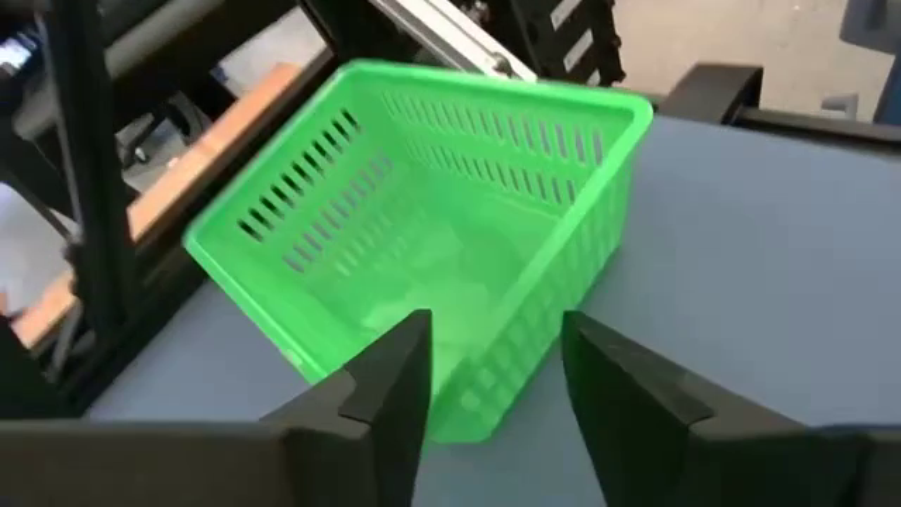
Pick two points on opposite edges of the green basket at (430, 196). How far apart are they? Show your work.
Real size ≈ 10.6 cm
Edges: (309, 379), (507, 81)
Size in the image = √((507 − 309)² + (379 − 81)²) = 358 px
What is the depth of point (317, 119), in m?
0.194
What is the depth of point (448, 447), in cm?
15.0
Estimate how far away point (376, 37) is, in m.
0.287
